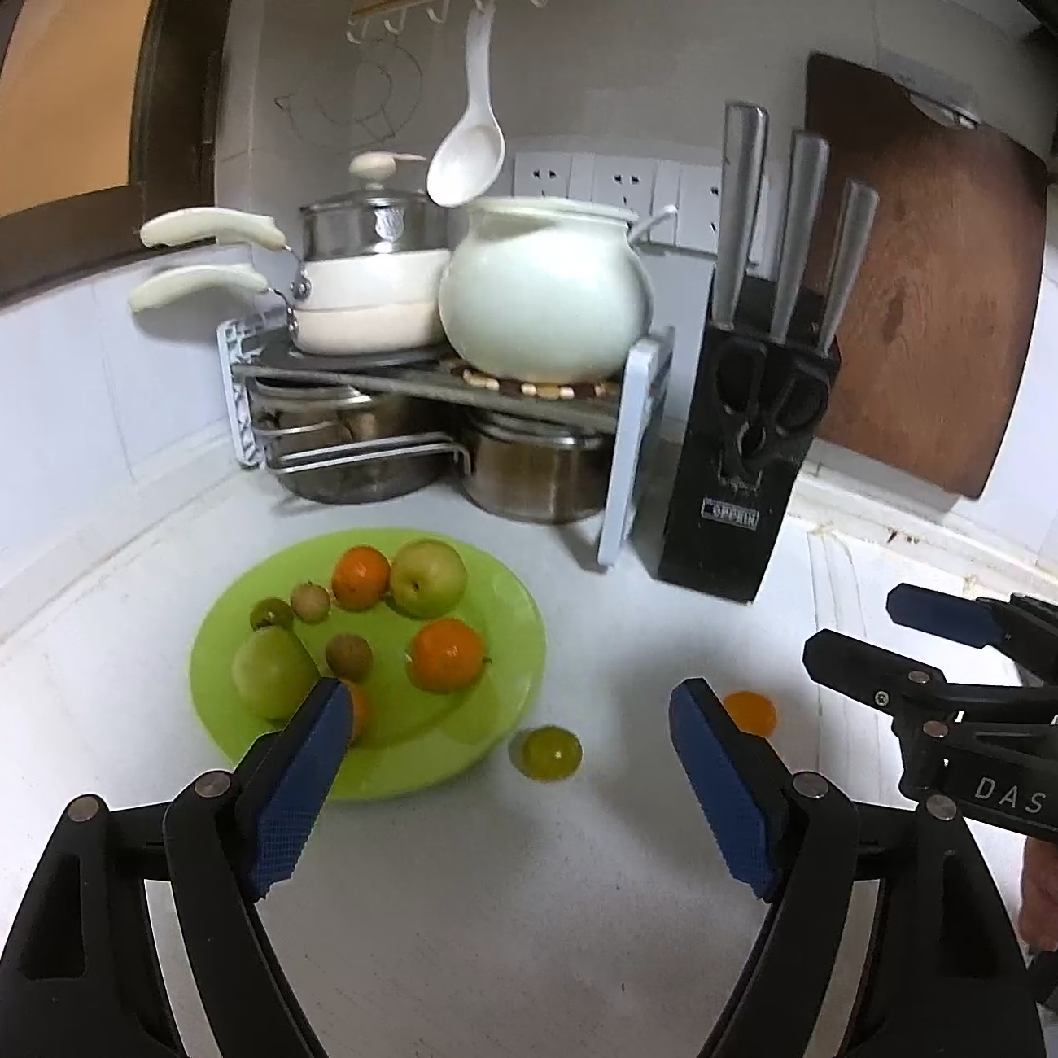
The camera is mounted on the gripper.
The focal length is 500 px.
From the image, the width of the small green fruit is estimated at 3 centimetres.
From the camera's viewpoint, the closer of the small green fruit and the green plate is the small green fruit.
